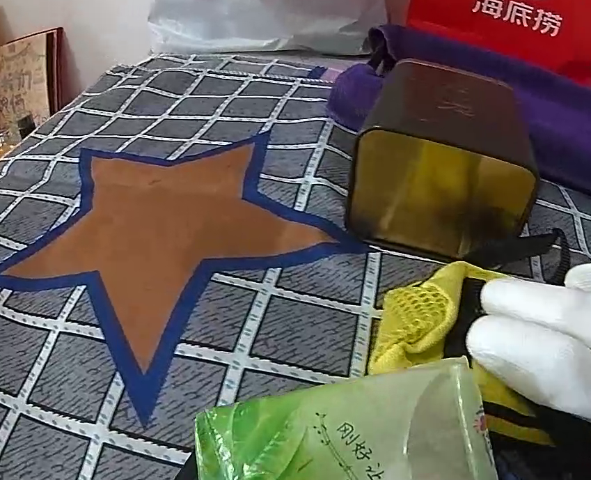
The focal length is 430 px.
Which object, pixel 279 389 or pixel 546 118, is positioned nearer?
pixel 279 389

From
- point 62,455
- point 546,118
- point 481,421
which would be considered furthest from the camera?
point 546,118

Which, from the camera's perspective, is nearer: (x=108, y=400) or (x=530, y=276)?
(x=108, y=400)

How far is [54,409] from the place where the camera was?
0.442ft

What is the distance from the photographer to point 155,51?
45.9 centimetres

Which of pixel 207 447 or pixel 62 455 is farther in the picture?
pixel 62 455

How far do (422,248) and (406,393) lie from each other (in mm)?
114

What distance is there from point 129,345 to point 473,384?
4.95 inches

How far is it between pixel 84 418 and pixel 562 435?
0.551 feet

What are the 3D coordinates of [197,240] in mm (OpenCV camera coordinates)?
(-47, -1, 201)

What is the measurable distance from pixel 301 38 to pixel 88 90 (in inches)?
8.16

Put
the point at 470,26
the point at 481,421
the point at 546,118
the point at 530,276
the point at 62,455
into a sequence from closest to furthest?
the point at 481,421, the point at 62,455, the point at 530,276, the point at 546,118, the point at 470,26

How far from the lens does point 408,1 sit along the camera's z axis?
441mm

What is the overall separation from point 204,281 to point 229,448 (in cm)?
9.7

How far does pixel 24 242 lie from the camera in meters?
0.201

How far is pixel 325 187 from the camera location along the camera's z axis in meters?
0.233

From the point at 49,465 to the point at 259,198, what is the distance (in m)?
0.160

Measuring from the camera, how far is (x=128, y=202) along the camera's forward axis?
0.736ft

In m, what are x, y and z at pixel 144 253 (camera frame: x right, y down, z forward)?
(-0.071, 0.004, 0.194)

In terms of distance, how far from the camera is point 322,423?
9.3 centimetres

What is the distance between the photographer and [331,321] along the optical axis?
167 millimetres

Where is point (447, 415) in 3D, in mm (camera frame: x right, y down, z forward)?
(37, 42, 93)

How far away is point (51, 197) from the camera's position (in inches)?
9.08
